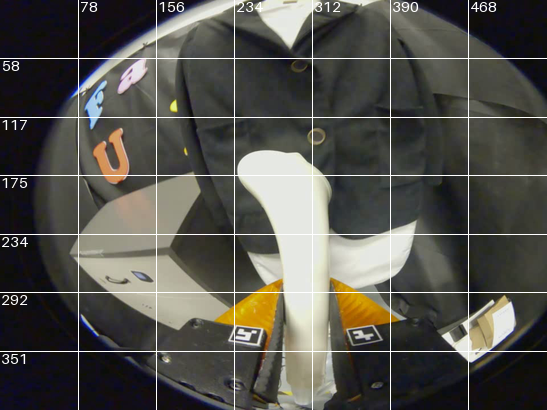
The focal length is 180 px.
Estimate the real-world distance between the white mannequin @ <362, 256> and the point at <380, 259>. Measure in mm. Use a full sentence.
The estimated distance from the point at <380, 259> to the white mannequin @ <362, 256> is 40 millimetres.
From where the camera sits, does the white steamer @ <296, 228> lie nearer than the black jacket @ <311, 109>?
Yes.
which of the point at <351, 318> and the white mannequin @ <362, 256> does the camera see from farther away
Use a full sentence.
For the point at <351, 318> versus the white mannequin @ <362, 256>, the deeper object is the white mannequin @ <362, 256>.
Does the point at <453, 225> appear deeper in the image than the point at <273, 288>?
Yes.
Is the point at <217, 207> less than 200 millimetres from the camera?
No.
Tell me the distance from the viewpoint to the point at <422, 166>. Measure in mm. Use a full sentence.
Relative to the camera, the point at <422, 166> sits at a depth of 217 millimetres.
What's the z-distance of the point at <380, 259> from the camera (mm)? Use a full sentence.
The z-distance from the camera to the point at <380, 259> is 297 millimetres.
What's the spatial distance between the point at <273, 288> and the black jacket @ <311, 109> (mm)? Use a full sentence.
The point at <273, 288> and the black jacket @ <311, 109> sit about 235 millimetres from each other.
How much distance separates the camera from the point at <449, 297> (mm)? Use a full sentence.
The estimated depth of the point at <449, 297> from the camera is 463 millimetres.
